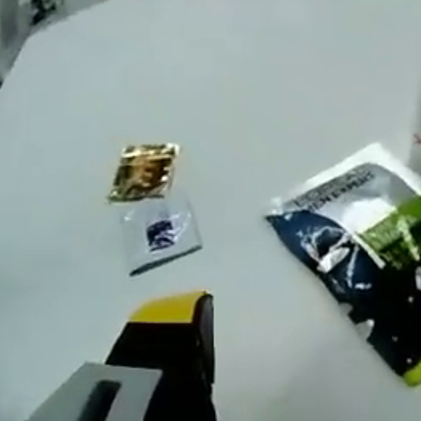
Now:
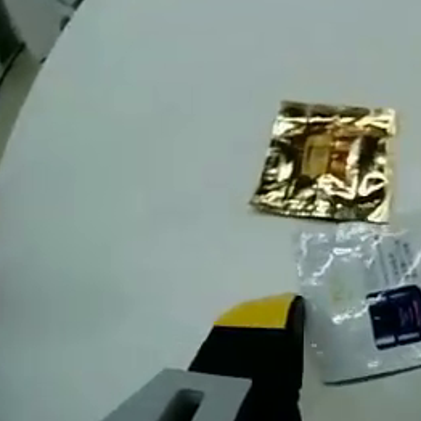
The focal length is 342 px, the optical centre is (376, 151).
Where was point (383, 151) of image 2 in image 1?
[170, 162]
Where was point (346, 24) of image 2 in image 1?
[160, 99]
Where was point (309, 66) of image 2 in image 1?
[138, 127]
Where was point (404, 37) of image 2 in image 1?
[191, 100]
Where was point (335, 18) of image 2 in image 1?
[154, 97]
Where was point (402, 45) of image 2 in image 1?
[189, 105]
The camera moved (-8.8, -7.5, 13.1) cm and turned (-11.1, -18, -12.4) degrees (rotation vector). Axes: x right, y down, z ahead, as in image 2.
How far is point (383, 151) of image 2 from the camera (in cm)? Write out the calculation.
Same point in image 1: (170, 162)
Lens distortion: too large to triangulate
Depth ≈ 16.5 cm
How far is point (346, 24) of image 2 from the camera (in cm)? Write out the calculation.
Same point in image 1: (160, 99)
Lens distortion: too large to triangulate
Depth ≈ 22.9 cm
